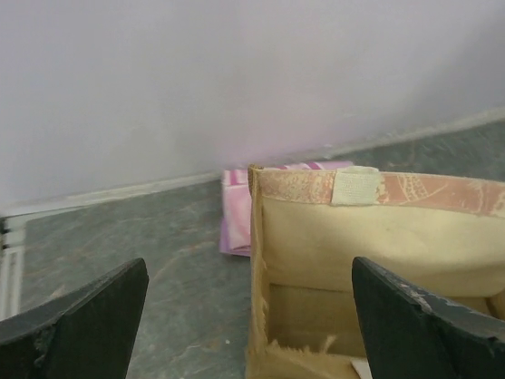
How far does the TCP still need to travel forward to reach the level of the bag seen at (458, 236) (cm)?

Around 10.6cm to go.

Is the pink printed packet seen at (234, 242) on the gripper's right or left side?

Going by the photo, left.

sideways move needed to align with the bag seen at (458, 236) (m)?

Maybe 0.188m right.

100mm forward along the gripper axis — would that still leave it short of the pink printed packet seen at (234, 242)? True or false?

true

